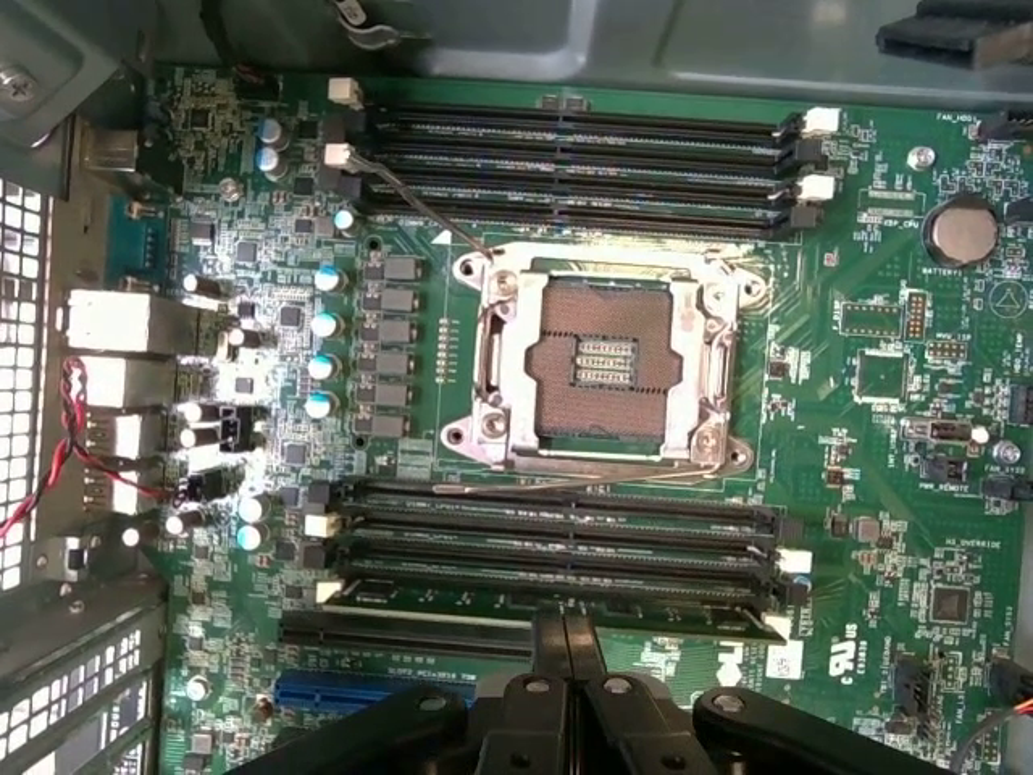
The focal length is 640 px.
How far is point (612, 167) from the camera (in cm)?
21.0
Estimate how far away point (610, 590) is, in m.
0.212
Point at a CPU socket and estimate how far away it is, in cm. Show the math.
Pixel: (604, 359)
Edges: (476, 353), (732, 372)
Size in pixels = √((732 − 476)² + (372 − 353)²) = 257 px
Real size ≈ 8.4 cm
Depth = focal length × real size / size in pixels = 640 × 8.4 / 257 = 20.9 cm
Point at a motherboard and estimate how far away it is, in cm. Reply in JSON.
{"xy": [669, 367], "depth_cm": 20.9}
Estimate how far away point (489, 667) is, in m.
0.214
